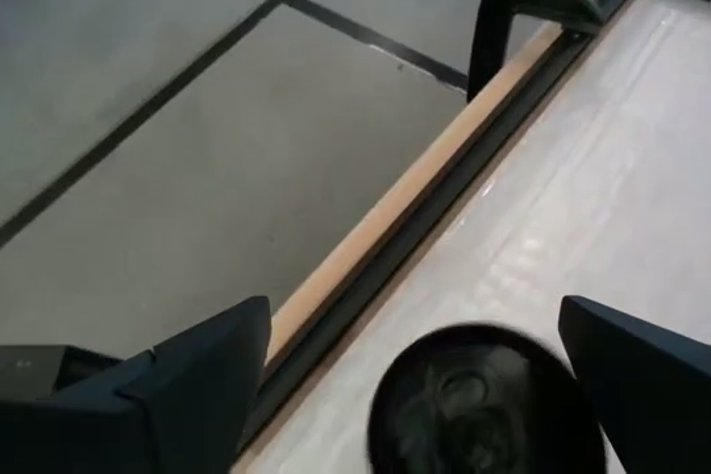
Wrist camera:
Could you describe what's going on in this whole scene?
The camera looks down past two dark gripper fingers at a pale, shiny work surface with a round, glossy black object on it. A light wooden strip and a dark band run diagonally along the edge of the surface. Beyond the edge is a grey floor crossed by dark lines.
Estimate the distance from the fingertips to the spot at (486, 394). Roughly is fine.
26 millimetres
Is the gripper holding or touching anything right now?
Not clearly; a round black object sits between its fingers
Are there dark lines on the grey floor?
Yes, there are
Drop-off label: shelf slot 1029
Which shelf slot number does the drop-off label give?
The label gives shelf slot 1029.
